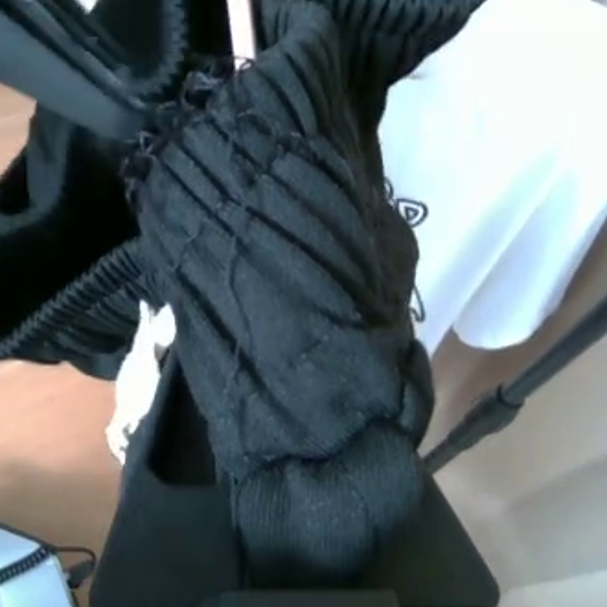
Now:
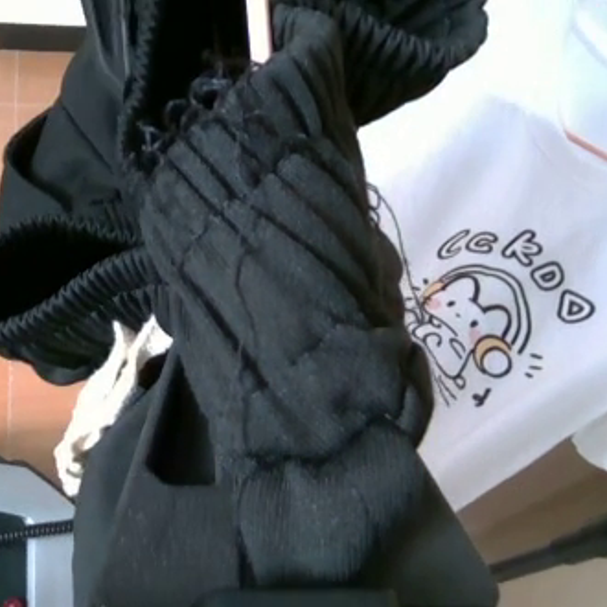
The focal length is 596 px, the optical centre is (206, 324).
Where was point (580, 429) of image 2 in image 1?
[458, 315]
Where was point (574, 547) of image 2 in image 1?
[465, 432]
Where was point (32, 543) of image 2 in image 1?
out of view
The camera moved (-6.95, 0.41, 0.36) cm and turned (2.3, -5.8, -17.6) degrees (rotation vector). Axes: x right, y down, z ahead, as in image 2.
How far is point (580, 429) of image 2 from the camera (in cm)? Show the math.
In image 1: (458, 315)
Lens distortion: too large to triangulate
Estimated depth ≈ 62.0 cm
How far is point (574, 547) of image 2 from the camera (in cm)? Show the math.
In image 1: (465, 432)
Lens distortion: too large to triangulate
Estimated depth ≈ 49.1 cm
